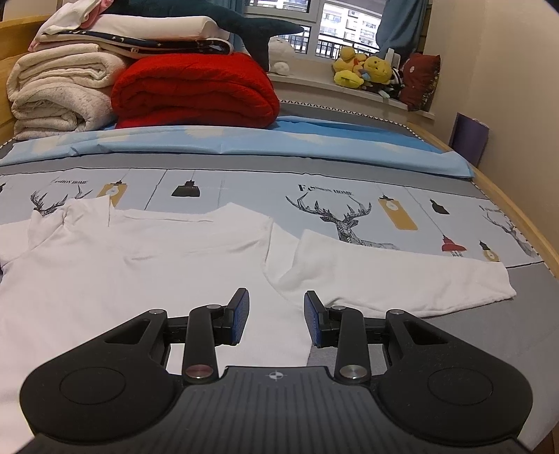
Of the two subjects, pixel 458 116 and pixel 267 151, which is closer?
pixel 267 151

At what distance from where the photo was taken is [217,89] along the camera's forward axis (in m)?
0.692

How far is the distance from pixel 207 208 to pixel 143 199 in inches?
5.19

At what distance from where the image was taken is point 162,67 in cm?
61.7

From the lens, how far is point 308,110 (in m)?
1.125

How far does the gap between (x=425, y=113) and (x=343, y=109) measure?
1.683 ft

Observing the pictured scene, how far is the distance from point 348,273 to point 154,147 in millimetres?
579

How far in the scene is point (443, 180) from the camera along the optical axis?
0.749 m

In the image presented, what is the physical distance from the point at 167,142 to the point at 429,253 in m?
0.686

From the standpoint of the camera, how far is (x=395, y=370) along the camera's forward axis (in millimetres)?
54

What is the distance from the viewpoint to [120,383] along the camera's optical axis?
4.6cm

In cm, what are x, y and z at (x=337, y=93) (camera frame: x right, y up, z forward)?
(31.6, 74.2, 119.1)

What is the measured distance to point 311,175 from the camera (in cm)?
60.8

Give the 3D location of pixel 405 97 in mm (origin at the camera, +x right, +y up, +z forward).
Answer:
(731, 787, 1211)

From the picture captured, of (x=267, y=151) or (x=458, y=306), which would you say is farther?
(x=267, y=151)

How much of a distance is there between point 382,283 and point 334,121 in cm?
85.0

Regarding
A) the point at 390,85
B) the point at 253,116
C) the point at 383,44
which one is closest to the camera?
the point at 253,116

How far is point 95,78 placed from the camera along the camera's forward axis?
2.053 ft

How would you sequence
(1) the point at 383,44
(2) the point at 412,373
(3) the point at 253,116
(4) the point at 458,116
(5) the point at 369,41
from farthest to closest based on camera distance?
(5) the point at 369,41 → (1) the point at 383,44 → (4) the point at 458,116 → (3) the point at 253,116 → (2) the point at 412,373

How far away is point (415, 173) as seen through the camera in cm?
73.5

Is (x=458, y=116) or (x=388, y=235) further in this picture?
(x=458, y=116)

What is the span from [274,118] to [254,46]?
0.329 m

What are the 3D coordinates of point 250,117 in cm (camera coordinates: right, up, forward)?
(-8.7, 38.3, 78.8)
